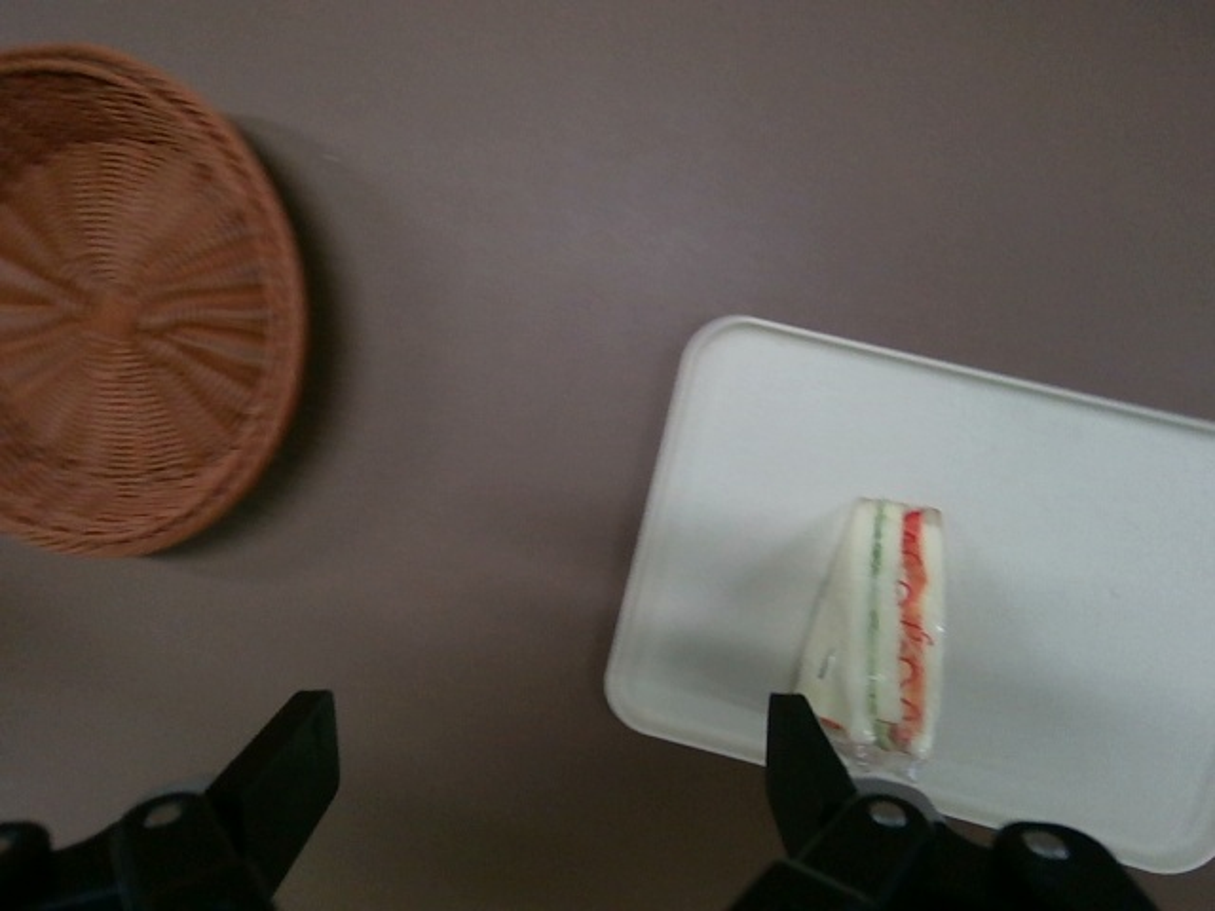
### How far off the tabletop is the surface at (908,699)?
Its height is 0.092 m.

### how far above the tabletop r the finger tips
The tips are 0.287 m up.

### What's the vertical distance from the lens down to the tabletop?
It's 0.439 m up.

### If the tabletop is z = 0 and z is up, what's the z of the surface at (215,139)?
Its height is 0.055 m.

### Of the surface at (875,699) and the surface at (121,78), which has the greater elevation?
It's the surface at (875,699).

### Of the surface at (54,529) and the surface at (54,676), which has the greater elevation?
The surface at (54,529) is higher.

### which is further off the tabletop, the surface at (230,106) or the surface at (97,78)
The surface at (97,78) is higher.

